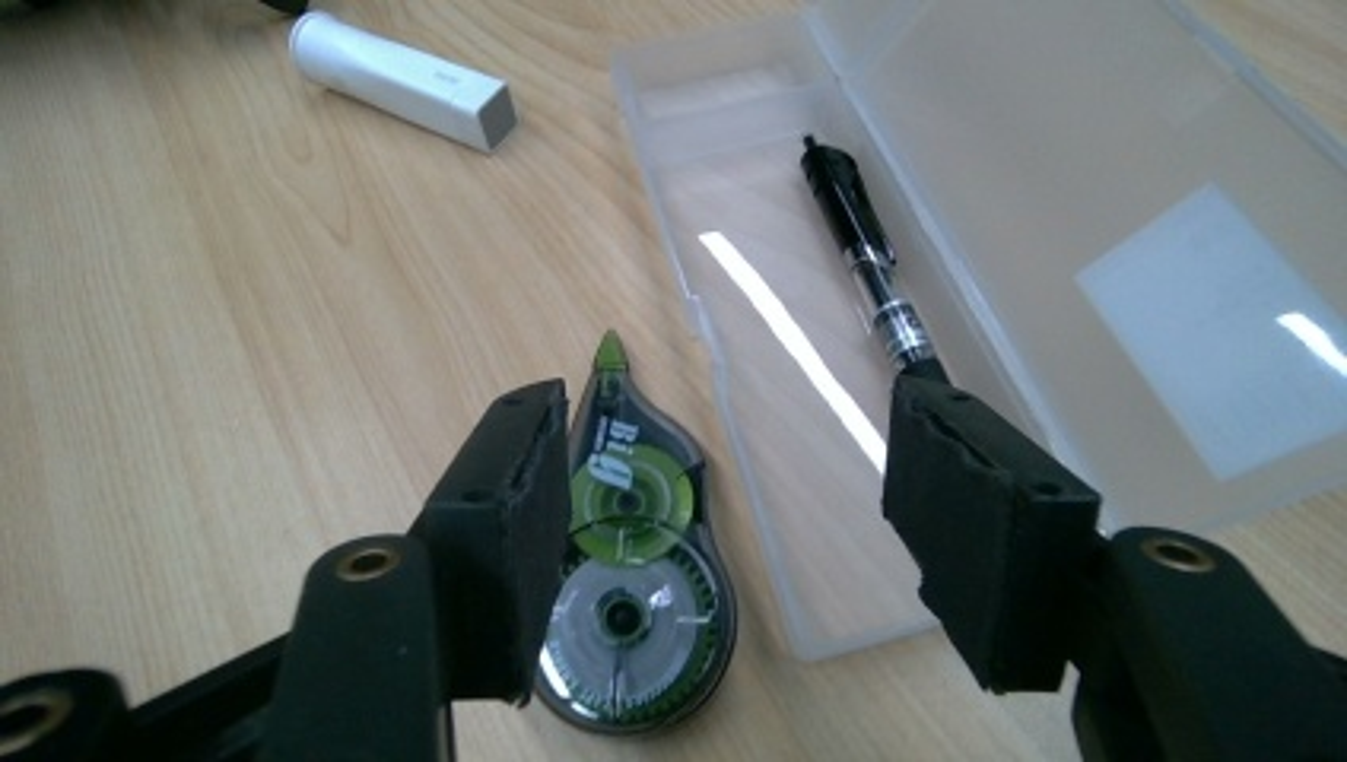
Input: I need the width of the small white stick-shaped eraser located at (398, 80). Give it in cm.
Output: 2.4 cm
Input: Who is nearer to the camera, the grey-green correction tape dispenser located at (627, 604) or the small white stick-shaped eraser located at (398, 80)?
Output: the grey-green correction tape dispenser
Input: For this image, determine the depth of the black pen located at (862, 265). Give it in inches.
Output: 8.0 in
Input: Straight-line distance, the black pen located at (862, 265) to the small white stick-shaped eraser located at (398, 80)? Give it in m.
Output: 0.174 m
